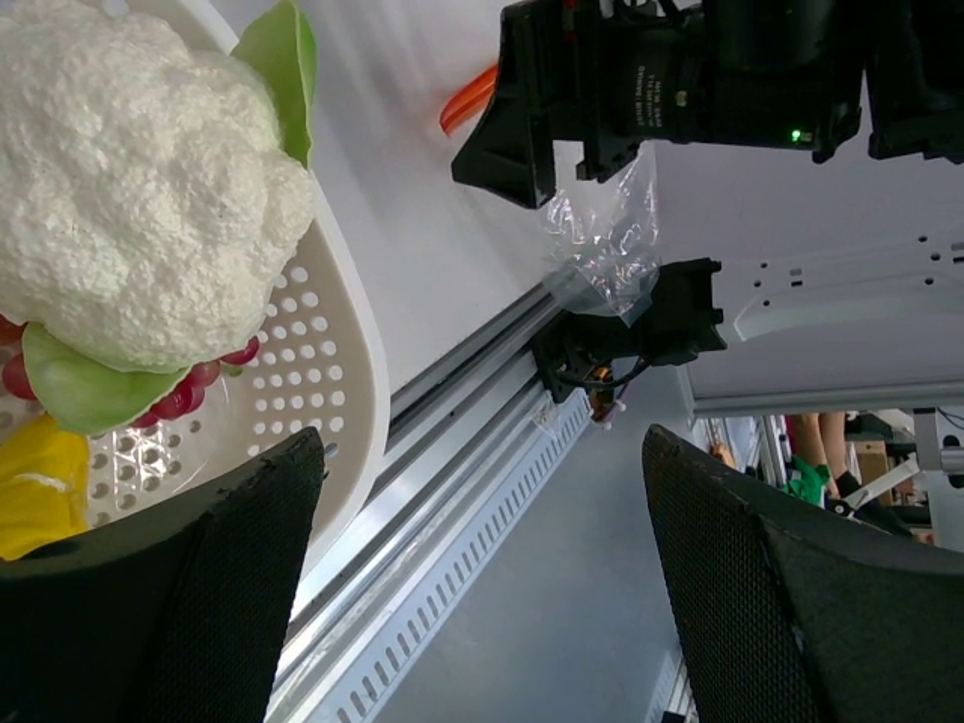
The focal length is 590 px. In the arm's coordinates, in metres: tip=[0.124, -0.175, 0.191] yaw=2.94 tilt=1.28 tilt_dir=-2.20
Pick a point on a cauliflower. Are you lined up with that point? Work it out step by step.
Cauliflower: pixel (155, 202)
Going straight down, the gripper lands at: (141, 449)
Offset right in the image: about -0.051 m, ignoring height (the point only appears right of the landing spot because of the viewpoint)
Offset up in the image: about 0.064 m
Image right, in the arm's axes = (cos(yaw), sin(yaw)) = (cos(2.94), sin(2.94)) = (-0.980, 0.200)
Image up, in the arm's axes = (-sin(yaw), cos(yaw)) = (-0.200, -0.980)
Move = offset right * image right + offset up * image up = -0.051 * (-0.980, 0.200) + 0.064 * (-0.200, -0.980) = (0.037, -0.073) m
Target = tip + move = (0.124, -0.175) + (0.037, -0.073) = (0.161, -0.248) m
Distance to move = sqrt(0.037^2 + (-0.073)^2) = 0.082 m
Lined up (within 0.02 m)? 0.082 >= 0.02, so no
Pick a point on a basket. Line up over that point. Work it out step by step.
Basket: pixel (320, 375)
Going straight down, the gripper lands at: (141, 449)
Offset right in the image: about 0.053 m
Offset up in the image: about 0.034 m
Image right, in the arm's axes = (cos(yaw), sin(yaw)) = (cos(2.94), sin(2.94)) = (-0.980, 0.200)
Image up, in the arm's axes = (-sin(yaw), cos(yaw)) = (-0.200, -0.980)
Move = offset right * image right + offset up * image up = 0.053 * (-0.980, 0.200) + 0.034 * (-0.200, -0.980) = (-0.059, -0.023) m
Target = tip + move = (0.124, -0.175) + (-0.059, -0.023) = (0.065, -0.198) m
Distance to move = sqrt((-0.059)^2 + (-0.023)^2) = 0.063 m
Lined up already (within 0.02 m)? 0.063 >= 0.02, so no
